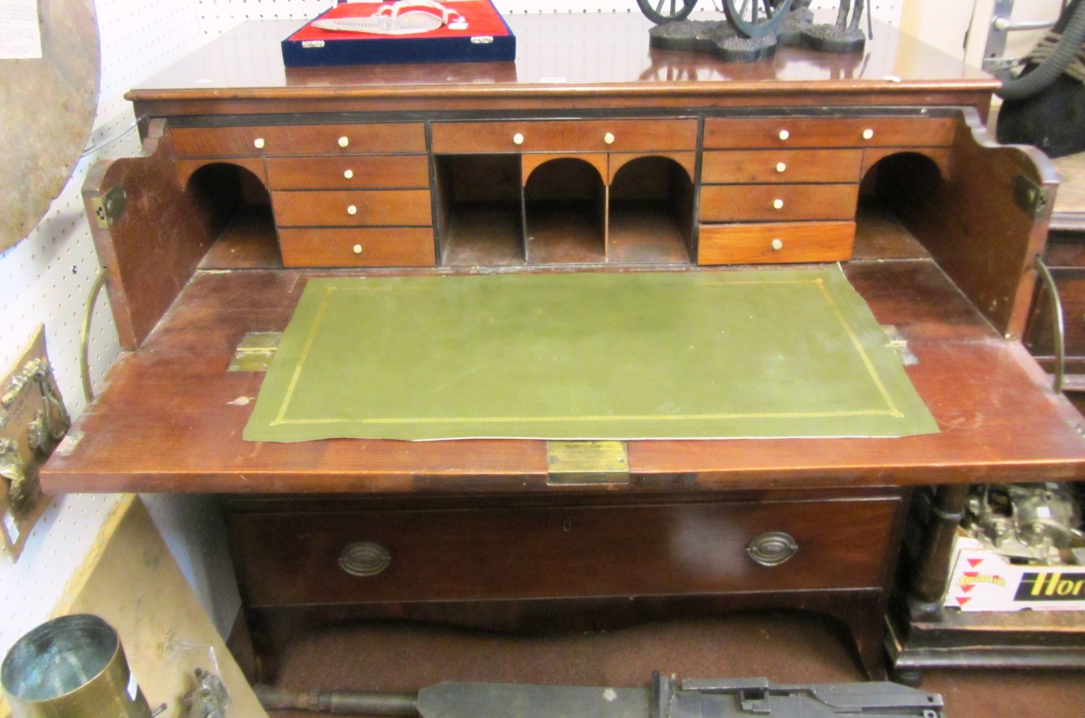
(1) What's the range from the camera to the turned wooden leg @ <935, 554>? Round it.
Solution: Somewhere near 6 ft.
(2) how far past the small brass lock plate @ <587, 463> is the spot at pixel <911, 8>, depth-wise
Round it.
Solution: Depth difference is 2 ft.
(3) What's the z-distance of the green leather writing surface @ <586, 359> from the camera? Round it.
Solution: 5 ft from the camera.
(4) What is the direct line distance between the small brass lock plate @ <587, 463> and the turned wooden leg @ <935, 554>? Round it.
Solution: They're about 2 ft apart.
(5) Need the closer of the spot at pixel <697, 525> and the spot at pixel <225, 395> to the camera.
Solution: The spot at pixel <225, 395> sits closer.
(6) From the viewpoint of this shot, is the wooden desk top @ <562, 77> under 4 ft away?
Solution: no
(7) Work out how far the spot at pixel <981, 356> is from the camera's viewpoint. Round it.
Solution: About 5 ft from the camera.
